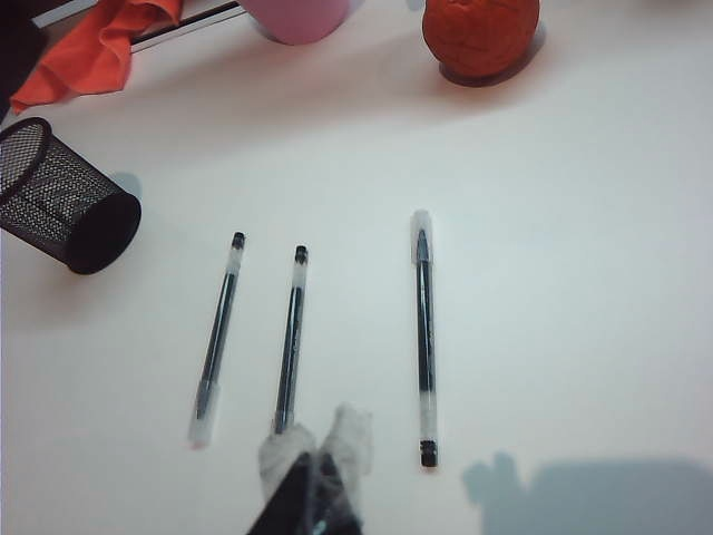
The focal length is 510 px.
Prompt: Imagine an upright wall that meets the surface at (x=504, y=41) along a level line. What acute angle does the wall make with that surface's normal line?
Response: About 90°.

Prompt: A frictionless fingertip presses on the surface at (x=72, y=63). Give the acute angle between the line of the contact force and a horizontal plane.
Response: About 15°.

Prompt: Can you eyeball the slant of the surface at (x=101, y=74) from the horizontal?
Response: About 5°.

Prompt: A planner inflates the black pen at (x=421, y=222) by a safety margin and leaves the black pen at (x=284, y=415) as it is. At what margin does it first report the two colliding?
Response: About 75 mm.

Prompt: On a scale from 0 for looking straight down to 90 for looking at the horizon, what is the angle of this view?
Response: About 37°.

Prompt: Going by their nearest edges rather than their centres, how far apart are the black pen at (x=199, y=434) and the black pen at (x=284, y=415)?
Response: About 46 mm.

